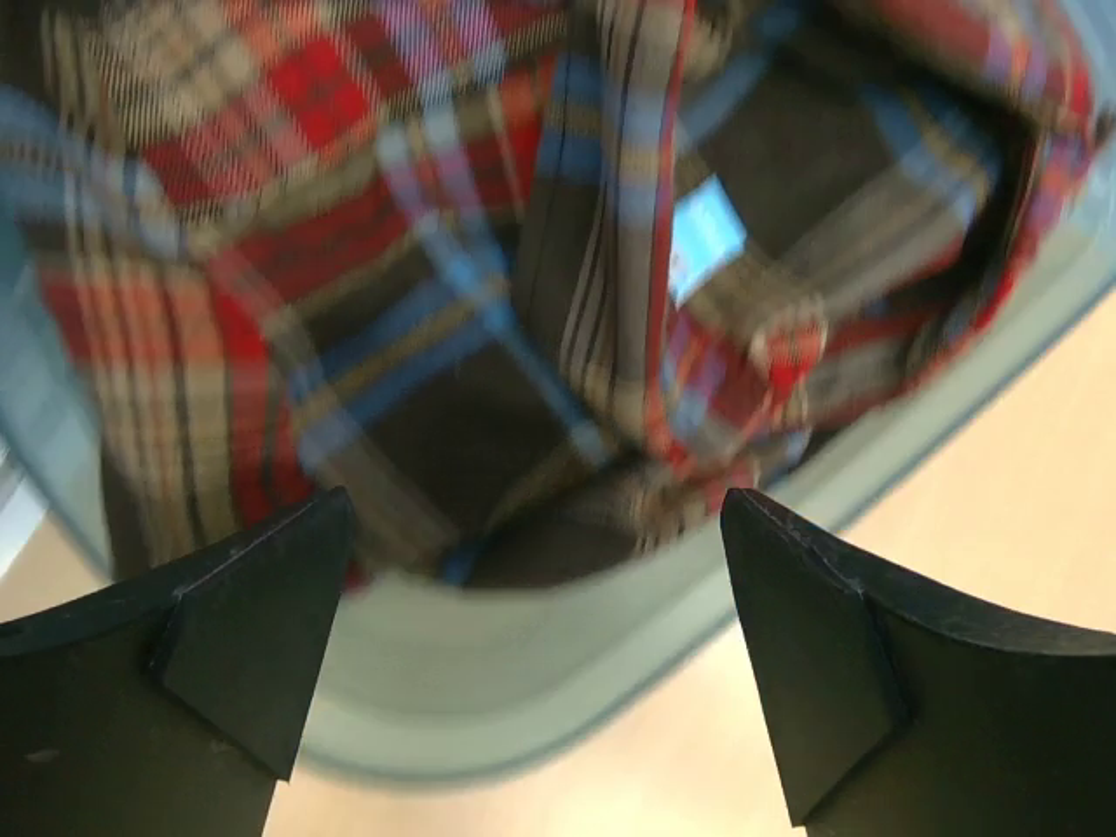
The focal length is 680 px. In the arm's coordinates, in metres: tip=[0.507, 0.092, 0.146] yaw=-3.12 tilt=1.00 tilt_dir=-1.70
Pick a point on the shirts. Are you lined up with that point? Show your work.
Shirts: at (436, 262)
Spot straight below the gripper: (512, 500)
Error right in the picture ≈ -0.021 m
Error up in the picture ≈ 0.058 m
Picture right, in the arm's axes = (cos(yaw), sin(yaw)) = (cos(-3.12), sin(-3.12)) = (-1.000, -0.022)
Picture up, in the arm's axes = (-sin(yaw), cos(yaw)) = (0.022, -1.000)
Move = error right × picture right + error up × picture up = -0.021 × (-1.000, -0.022) + 0.058 × (0.022, -1.000) = (0.022, -0.058) m
New position = tip + move = (0.507, 0.092) + (0.022, -0.058) = (0.529, 0.034) m
Length of the move = √(0.022² + (-0.058)²) = 0.062 m
Lined up (within 0.02 m)? 0.062 ≥ 0.02, so no
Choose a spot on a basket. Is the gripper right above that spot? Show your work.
Basket: at (523, 680)
Spot straight below the gripper: (512, 500)
Error right in the picture ≈ 0.006 m
Error up in the picture ≈ -0.051 m
Picture right, in the arm's axes = (cos(yaw), sin(yaw)) = (cos(-3.12), sin(-3.12)) = (-1.000, -0.022)
Picture up, in the arm's axes = (-sin(yaw), cos(yaw)) = (0.022, -1.000)
Move = error right × picture right + error up × picture up = 0.006 × (-1.000, -0.022) + (-0.051) × (0.022, -1.000) = (-0.007, 0.051) m
New position = tip + move = (0.507, 0.092) + (-0.007, 0.051) = (0.500, 0.143) m
Length of the move = √((-0.007)² + 0.051²) = 0.051 m
Lined up (within 0.02 m)? 0.051 ≥ 0.02, so no
